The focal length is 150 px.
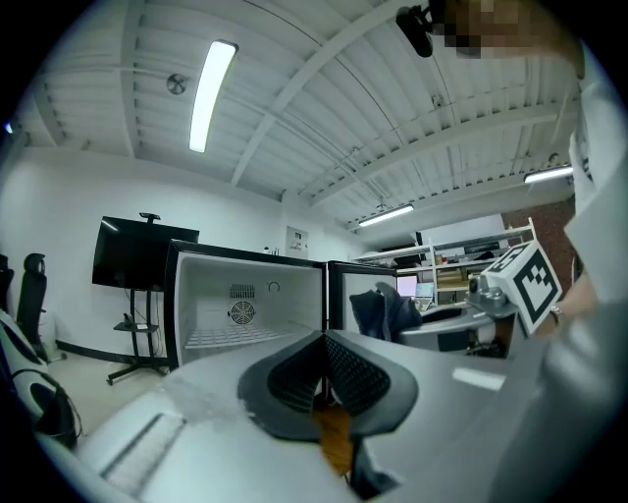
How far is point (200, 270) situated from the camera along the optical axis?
40.2 centimetres

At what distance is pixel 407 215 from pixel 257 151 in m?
3.395

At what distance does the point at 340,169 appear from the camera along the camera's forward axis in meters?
2.155

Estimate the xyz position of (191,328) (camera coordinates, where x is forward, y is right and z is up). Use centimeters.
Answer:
(33.8, -38.3, -21.6)

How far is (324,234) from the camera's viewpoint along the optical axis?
10.539 ft

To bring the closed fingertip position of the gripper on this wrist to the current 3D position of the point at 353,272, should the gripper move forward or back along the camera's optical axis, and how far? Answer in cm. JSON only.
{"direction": "forward", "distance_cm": 36.9}

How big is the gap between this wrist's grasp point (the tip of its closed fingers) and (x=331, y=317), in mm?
340

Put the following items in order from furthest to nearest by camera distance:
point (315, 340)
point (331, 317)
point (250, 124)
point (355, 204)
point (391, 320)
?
point (355, 204)
point (250, 124)
point (331, 317)
point (391, 320)
point (315, 340)

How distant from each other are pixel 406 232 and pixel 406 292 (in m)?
1.686

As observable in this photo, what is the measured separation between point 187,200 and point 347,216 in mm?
3377

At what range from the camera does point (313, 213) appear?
3057mm

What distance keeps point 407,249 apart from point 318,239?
5.994ft

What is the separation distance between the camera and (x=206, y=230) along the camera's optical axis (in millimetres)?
1789

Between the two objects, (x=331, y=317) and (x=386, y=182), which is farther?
(x=386, y=182)

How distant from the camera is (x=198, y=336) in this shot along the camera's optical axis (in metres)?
0.298

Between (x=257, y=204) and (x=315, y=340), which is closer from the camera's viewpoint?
(x=315, y=340)

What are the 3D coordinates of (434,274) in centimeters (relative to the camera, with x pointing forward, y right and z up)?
(217.5, 197.4, -30.9)

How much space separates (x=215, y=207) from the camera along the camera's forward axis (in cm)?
190.9

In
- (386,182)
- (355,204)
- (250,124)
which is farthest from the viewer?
(355,204)

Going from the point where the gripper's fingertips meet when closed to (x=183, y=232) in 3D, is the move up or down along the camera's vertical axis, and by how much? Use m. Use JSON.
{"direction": "up", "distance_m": 0.323}

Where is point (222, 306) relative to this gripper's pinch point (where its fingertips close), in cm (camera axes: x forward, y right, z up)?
(32.4, -33.5, -11.3)

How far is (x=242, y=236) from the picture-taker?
2.136 meters

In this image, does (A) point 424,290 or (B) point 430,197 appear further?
(B) point 430,197

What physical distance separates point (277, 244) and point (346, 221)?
2302 millimetres

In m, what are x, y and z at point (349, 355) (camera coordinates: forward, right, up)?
(0.075, 0.017, -0.056)

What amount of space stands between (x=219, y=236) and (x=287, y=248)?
1078 mm

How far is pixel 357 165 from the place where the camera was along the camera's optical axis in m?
2.028
